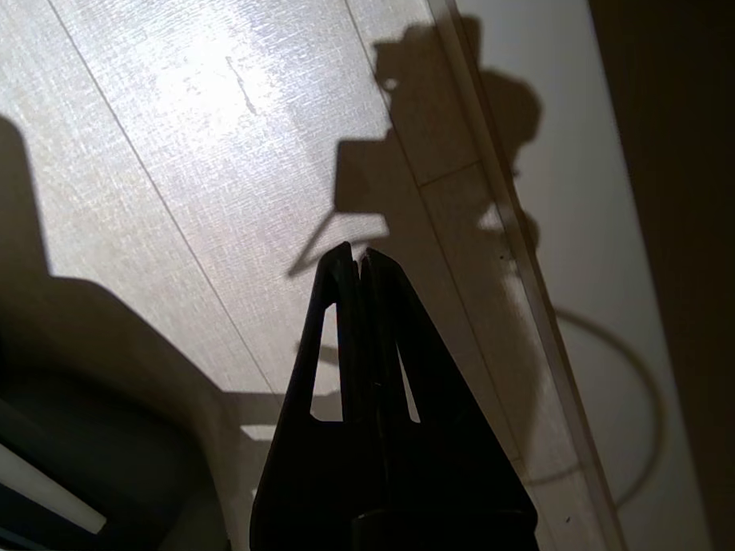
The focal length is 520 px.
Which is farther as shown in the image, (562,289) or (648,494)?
(648,494)

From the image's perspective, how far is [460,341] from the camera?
503 millimetres

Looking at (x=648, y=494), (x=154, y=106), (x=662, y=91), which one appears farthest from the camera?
(x=648, y=494)

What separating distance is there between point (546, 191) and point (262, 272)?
240mm

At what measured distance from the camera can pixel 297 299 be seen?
1.549ft

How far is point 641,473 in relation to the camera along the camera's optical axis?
0.498 m

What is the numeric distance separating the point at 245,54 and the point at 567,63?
0.752 feet

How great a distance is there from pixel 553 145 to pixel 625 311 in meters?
0.150

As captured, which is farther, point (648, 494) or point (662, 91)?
point (648, 494)

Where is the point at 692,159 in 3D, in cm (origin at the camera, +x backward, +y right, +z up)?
(-37.7, 22.2, 8.0)

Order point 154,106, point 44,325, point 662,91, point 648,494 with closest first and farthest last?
point 662,91, point 154,106, point 44,325, point 648,494

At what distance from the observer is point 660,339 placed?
0.438m

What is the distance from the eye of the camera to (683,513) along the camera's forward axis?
0.525m

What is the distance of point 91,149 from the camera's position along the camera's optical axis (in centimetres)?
40.7

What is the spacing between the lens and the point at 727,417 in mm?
479

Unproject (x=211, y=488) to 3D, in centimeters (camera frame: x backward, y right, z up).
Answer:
(-48.9, -15.1, -20.7)

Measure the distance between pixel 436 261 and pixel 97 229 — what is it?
29.8 cm

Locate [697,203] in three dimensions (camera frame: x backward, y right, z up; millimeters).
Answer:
(-391, 234, 51)

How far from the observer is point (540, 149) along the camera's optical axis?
0.365 m

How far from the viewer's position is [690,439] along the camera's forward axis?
1.595 ft

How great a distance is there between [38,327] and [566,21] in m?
0.492

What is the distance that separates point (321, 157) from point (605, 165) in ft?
0.689

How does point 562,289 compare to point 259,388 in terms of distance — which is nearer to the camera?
point 562,289
